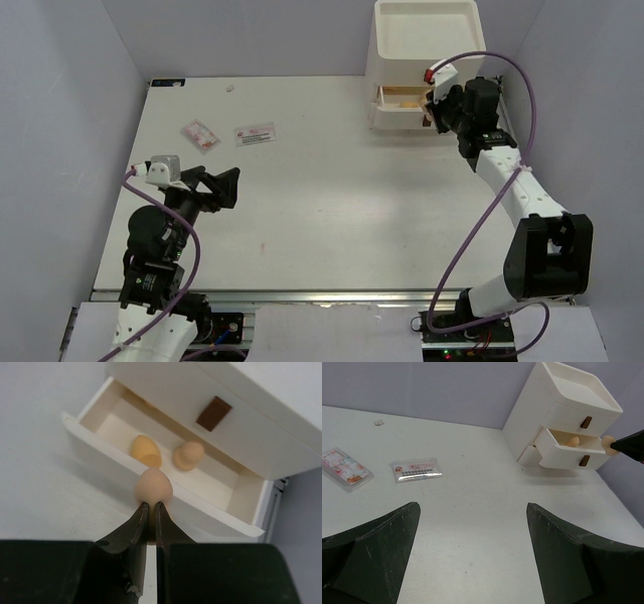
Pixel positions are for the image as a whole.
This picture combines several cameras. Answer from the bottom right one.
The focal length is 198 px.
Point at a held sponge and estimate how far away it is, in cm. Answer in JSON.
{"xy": [608, 444], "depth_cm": 50.6}
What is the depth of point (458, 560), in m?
0.402
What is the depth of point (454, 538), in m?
0.429
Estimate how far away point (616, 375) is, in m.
0.735
